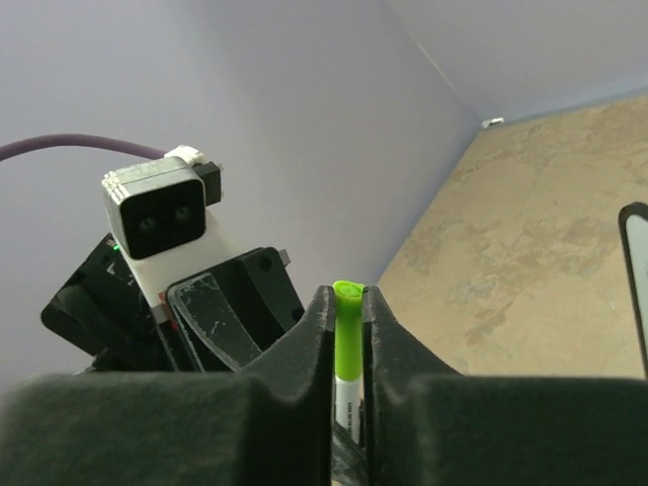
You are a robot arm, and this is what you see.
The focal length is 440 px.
Question: the spot at pixel column 411, row 152 vs the spot at pixel column 25, row 73, which is further away
Answer: the spot at pixel column 411, row 152

Question: the spot at pixel column 8, row 139 vs the spot at pixel column 436, row 24, which is further away
Answer: the spot at pixel column 436, row 24

Question: the spot at pixel column 346, row 74 vs the spot at pixel column 565, row 36, which is further away
Answer: the spot at pixel column 346, row 74

Question: Depth of the spot at pixel column 155, row 180 from the viewer (centimeters)? A rough figure will do.
Answer: 21 centimetres

Question: How far is it from the spot at pixel column 25, row 73 over to the spot at pixel column 346, row 74 (centimeters)? A rough figure will do.
Answer: 47 centimetres

